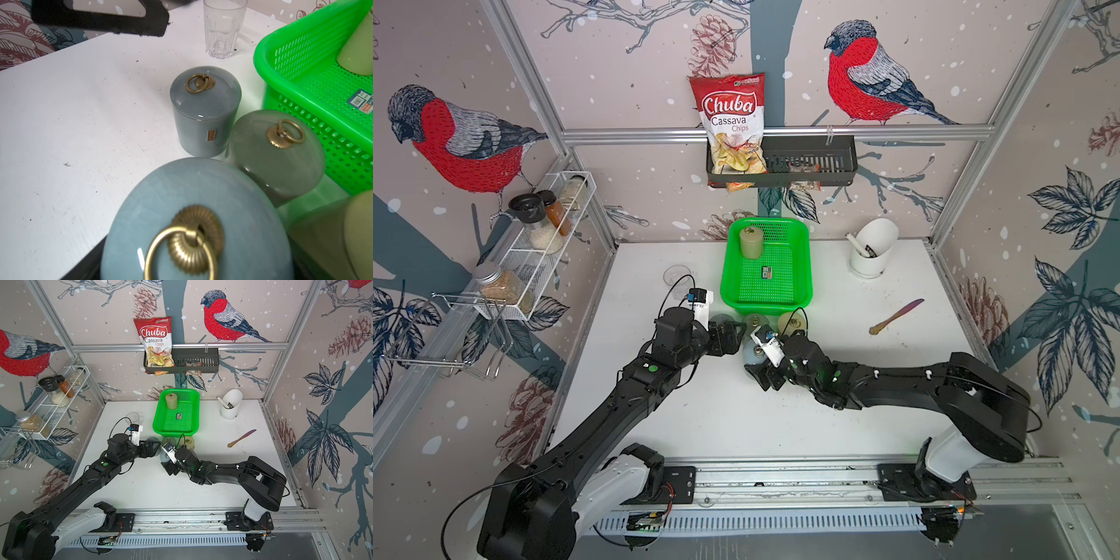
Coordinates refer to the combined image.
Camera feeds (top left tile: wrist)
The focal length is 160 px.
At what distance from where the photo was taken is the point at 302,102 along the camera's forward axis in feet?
0.470

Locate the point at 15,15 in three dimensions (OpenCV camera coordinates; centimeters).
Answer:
(-37.7, -25.7, 36.9)

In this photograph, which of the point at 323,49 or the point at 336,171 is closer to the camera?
the point at 336,171

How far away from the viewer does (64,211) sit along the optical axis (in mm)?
201

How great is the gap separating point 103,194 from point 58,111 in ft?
0.596

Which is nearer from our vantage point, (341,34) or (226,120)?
(226,120)

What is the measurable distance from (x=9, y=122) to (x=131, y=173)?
242 mm

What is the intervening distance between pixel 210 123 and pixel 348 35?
38.7 centimetres

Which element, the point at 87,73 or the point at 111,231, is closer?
the point at 111,231

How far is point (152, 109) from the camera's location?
0.911 ft

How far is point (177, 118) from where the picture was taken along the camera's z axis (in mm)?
178

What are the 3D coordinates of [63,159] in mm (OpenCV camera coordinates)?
(-177, 26, 238)

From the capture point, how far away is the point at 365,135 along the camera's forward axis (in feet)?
0.380

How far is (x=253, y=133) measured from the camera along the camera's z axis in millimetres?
131

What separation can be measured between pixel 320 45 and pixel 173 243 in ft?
1.214

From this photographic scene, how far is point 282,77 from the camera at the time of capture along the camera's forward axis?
15.7 cm

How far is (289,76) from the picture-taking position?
0.849 feet
